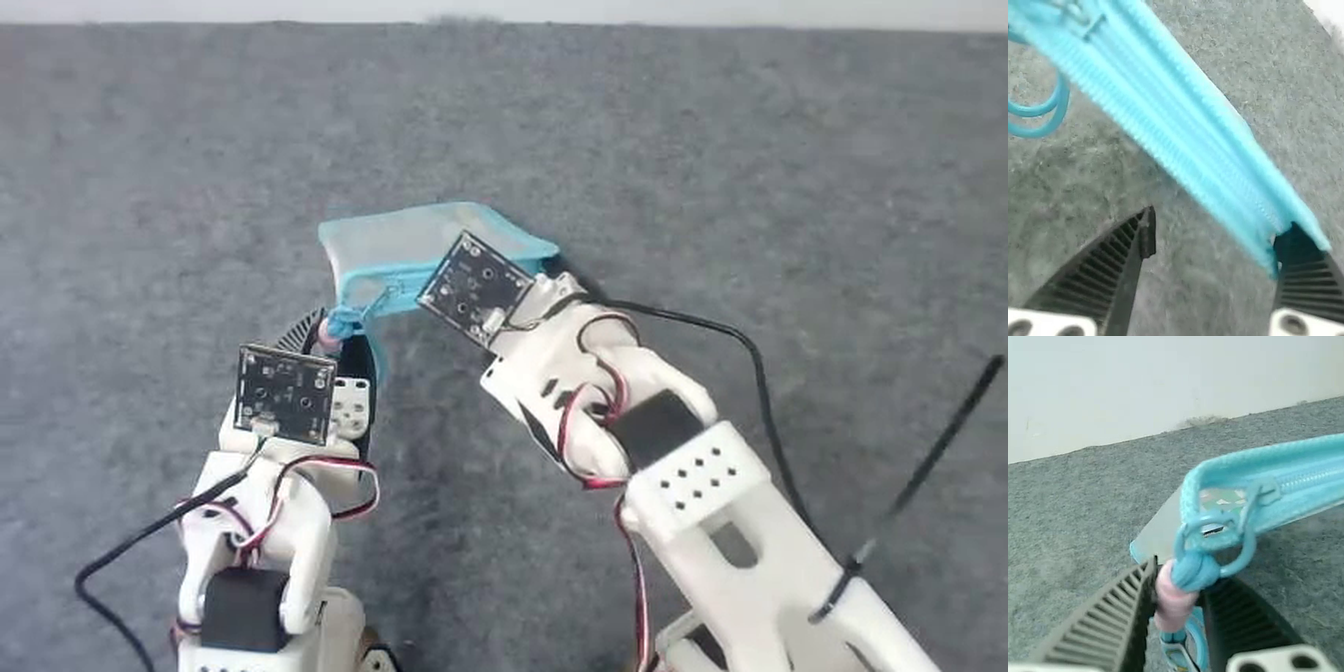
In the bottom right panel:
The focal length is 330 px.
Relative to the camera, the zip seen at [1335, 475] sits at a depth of 12.2 cm.
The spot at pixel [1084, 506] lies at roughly 37.9 cm from the camera.
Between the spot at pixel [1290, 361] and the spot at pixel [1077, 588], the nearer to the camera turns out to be the spot at pixel [1077, 588].
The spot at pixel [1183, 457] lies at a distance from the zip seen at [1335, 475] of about 30.4 cm.
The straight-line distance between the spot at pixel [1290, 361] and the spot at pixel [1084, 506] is 31.6 cm.
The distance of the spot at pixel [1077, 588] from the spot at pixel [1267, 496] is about 22.6 cm.
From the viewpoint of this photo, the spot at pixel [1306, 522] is 30.0 cm away.
